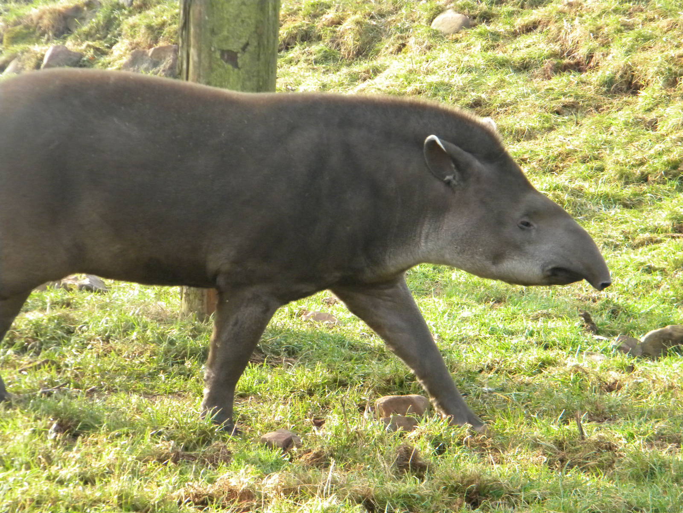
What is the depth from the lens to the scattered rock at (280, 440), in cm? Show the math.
Edges: (261, 436), (301, 445)
Real size across the line of sight ~ 10.0 cm
Size in pixels = sqrt((301 - 261)**2 + (445 - 436)**2) = 41 px
Focal length ~ 2920 px
Depth = focal length * real size / size in pixels = 2920 * 10.0 / 41 = 712.2 cm
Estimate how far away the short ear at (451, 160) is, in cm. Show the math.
Edges: (424, 141), (477, 172)
Real size across the line of sight ~ 15.3 cm
Size in pixels = sqrt((477 - 424)**2 + (172 - 141)**2) = 61 px
Depth = focal length * real size / size in pixels = 2920 * 15.3 / 61 = 732.4 cm
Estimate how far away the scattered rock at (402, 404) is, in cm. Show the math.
Edges: (374, 407), (430, 404)
Real size across the line of sight ~ 14.4 cm
Size in pixels = sqrt((430 - 374)**2 + (407 - 404)**2) = 56 px
Depth = focal length * real size / size in pixels = 2920 * 14.4 / 56 = 750.9 cm
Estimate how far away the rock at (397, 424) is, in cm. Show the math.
Edges: (383, 423), (417, 422)
Real size across the line of sight ~ 8.7 cm
Size in pixels = sqrt((417 - 383)**2 + (423 - 422)**2) = 34 px
Depth = focal length * real size / size in pixels = 2920 * 8.7 / 34 = 747.2 cm
